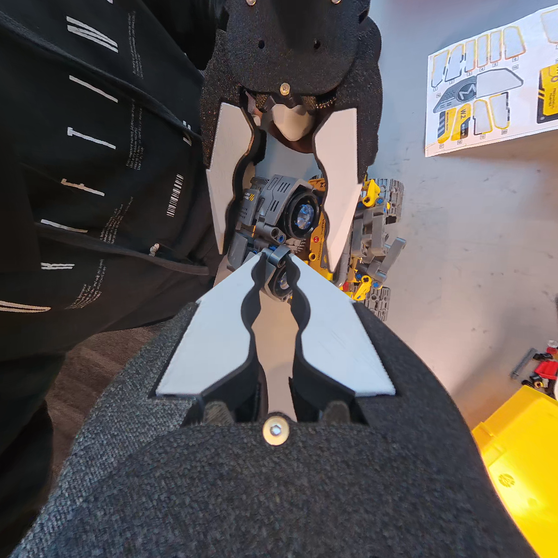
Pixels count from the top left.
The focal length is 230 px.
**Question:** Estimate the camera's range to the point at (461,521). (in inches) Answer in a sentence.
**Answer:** The point at (461,521) is at a depth of 1.6 in.

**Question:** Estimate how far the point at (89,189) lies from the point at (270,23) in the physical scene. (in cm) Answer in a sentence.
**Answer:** The 3D distance between the point at (270,23) and the point at (89,189) comes to 19.8 cm.

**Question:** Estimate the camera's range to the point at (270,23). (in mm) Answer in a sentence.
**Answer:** In this image, the depth of the point at (270,23) is roughly 123 mm.

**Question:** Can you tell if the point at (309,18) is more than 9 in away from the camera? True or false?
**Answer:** false

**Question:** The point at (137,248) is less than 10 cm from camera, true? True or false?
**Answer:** false

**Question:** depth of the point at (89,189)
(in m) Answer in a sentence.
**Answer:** The point at (89,189) sits 0.213 m from the camera.

